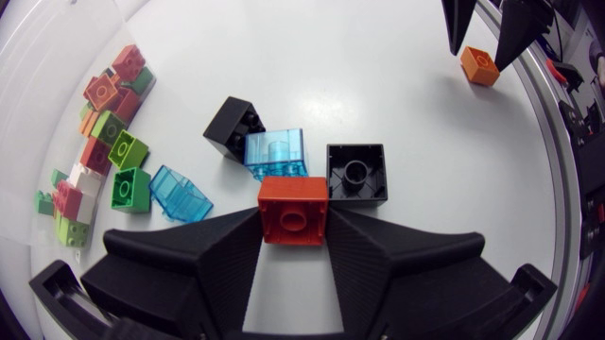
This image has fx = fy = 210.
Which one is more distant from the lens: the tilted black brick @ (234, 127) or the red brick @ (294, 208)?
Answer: The tilted black brick lies farther out.
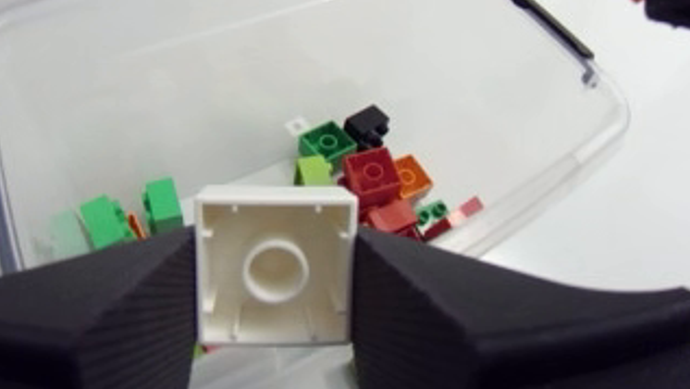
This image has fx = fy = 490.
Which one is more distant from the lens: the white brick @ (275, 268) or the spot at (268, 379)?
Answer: The spot at (268, 379) lies farther out.
